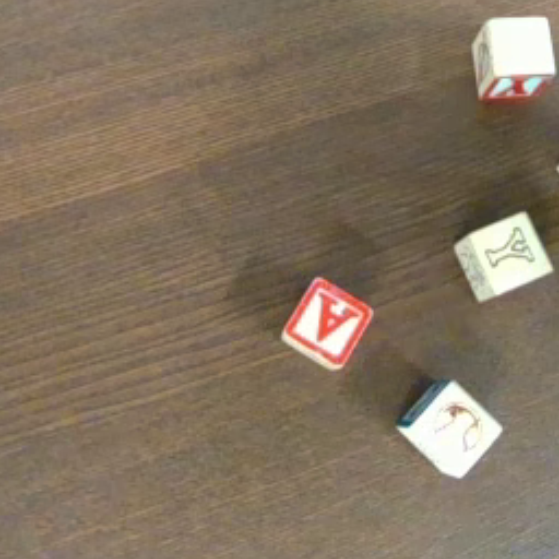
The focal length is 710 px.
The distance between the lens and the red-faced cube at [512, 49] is 346 mm.
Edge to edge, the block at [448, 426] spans 35 mm.
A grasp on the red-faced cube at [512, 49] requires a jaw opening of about 38 mm.
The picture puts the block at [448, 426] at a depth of 304 mm.
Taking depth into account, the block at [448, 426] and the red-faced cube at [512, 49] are 183 mm apart.
